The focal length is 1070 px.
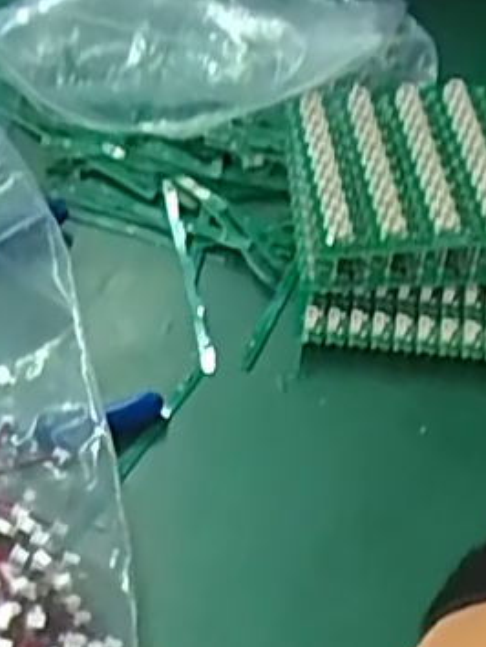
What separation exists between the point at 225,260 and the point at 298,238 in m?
0.03

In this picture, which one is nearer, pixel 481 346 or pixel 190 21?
pixel 481 346

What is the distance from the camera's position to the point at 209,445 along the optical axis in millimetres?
343

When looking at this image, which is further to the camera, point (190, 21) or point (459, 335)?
point (190, 21)

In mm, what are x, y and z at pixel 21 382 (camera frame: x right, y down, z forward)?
(-72, 19, 348)

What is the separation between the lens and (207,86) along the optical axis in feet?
1.41

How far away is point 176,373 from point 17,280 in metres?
0.06

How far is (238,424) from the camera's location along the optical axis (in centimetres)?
34.8

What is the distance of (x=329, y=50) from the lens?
1.399 feet

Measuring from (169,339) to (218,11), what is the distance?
0.509 feet

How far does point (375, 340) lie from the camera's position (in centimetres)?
35.7

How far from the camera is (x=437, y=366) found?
0.36m

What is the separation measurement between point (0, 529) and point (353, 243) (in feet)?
0.50

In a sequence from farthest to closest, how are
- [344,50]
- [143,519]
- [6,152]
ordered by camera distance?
1. [344,50]
2. [6,152]
3. [143,519]

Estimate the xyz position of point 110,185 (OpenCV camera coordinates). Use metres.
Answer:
(-0.052, -0.054, 0.424)

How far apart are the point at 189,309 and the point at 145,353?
0.02 meters

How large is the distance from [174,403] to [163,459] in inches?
0.91

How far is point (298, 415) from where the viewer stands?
34.9cm

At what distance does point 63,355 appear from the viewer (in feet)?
1.15

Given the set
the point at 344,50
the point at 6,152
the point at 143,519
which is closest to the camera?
the point at 143,519

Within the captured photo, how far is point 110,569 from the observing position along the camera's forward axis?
297 mm

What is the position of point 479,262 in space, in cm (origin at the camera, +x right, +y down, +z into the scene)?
(8.0, -2.1, 36.5)

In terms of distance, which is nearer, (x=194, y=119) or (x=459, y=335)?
(x=459, y=335)
